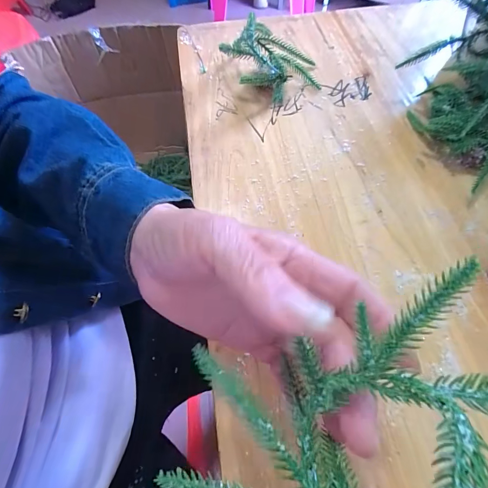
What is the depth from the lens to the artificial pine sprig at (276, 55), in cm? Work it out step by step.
Edge pixels: (242, 29), (320, 89)
Actual size parallel to the image plane: about 11.5 cm
Apparent size = sqrt((320 - 242)^2 + (89 - 29)^2) = 98 px
Focal length: about 310 px
Distance from the camera = focal length * actual size / apparent size = 310 * 11.5 / 98 = 36.4 cm
